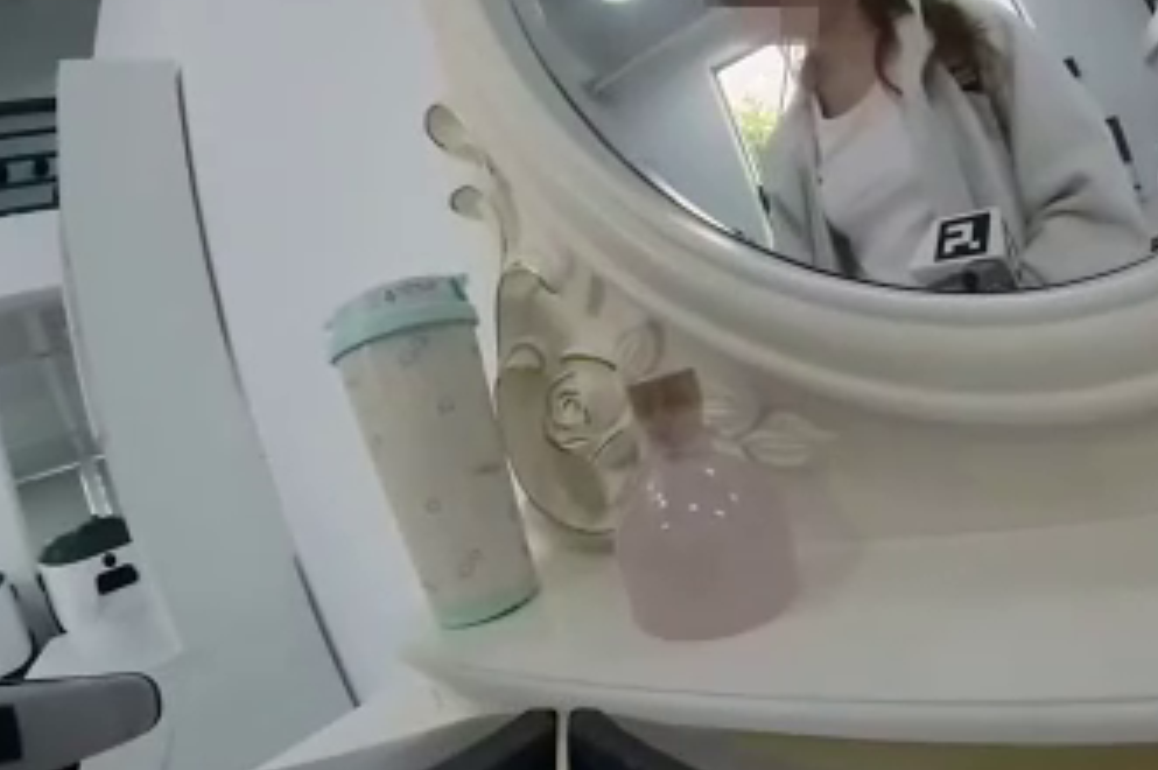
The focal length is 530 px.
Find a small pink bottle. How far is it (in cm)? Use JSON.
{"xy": [701, 533], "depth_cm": 20.1}
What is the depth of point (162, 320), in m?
0.800
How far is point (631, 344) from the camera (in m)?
0.283
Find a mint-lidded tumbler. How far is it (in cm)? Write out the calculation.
Location: (418, 453)
Edge pixels: (378, 472), (498, 433)
Span in the image = sqrt((498 - 378)^2 + (472 - 433)^2) = 126 px
Physical span ≈ 6.7 cm
Distance from the camera = focal length * physical span / span in the image = 530 * 6.7 / 126 = 28.2 cm
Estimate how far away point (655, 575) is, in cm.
21.6
